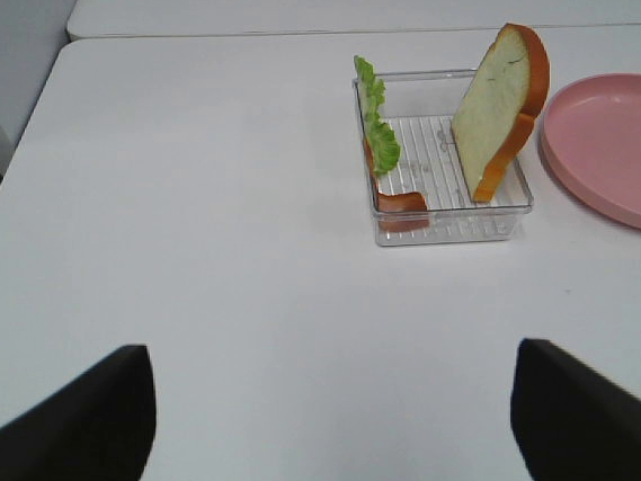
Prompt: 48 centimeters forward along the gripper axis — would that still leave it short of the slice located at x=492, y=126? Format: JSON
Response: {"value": false}

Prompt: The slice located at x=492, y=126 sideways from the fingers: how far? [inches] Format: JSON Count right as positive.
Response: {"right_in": 5.8}

